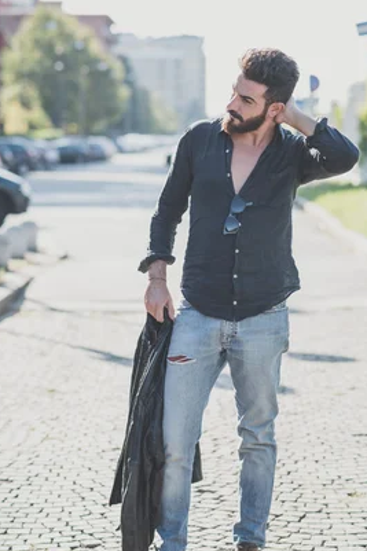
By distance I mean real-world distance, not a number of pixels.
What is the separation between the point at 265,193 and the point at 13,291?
914 cm

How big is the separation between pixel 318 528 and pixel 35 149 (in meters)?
53.9

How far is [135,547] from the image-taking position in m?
4.44

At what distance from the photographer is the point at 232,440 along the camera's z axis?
22.8 feet

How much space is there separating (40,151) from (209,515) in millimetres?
55419

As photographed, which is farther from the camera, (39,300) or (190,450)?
(39,300)

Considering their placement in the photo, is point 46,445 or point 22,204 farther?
point 22,204

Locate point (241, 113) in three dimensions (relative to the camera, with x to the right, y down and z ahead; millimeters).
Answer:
(186, -524, 4343)

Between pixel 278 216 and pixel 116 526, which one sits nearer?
pixel 278 216

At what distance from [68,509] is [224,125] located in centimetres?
203

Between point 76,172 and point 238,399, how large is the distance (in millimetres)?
55568

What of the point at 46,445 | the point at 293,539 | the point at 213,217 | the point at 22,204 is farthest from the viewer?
the point at 22,204

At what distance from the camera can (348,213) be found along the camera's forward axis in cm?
2488

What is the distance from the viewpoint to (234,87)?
14.3 feet

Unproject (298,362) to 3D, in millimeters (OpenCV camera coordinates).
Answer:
(821, 616, 9565)

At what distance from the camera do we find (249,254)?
14.4 feet

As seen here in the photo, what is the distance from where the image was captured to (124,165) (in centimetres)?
7356

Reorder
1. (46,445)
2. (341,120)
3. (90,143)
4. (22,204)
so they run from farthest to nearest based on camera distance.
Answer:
(90,143) > (341,120) > (22,204) > (46,445)

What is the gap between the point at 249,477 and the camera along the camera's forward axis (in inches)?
181

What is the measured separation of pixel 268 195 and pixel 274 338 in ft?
1.56

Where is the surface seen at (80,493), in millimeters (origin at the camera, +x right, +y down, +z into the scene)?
(-450, 955, 5895)

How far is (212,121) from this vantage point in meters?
4.52

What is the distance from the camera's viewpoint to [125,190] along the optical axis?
132 feet
